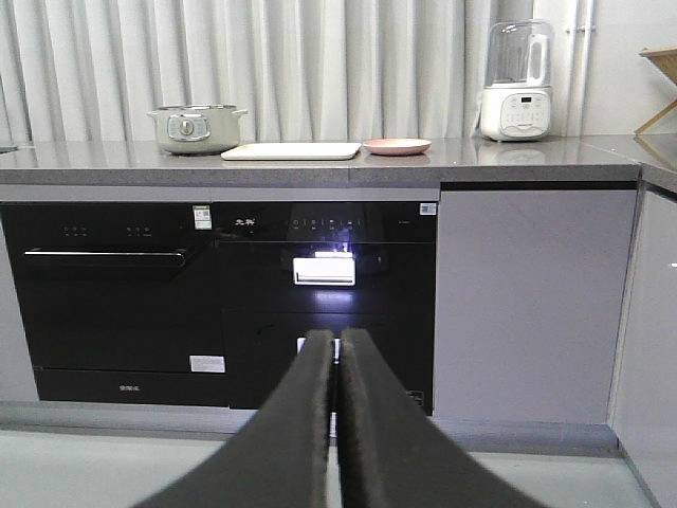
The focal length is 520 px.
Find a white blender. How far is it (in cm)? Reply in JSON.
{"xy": [517, 84], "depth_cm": 164.4}
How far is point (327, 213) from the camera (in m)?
1.360
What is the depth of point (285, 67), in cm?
188.9
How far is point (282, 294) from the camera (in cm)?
144.2
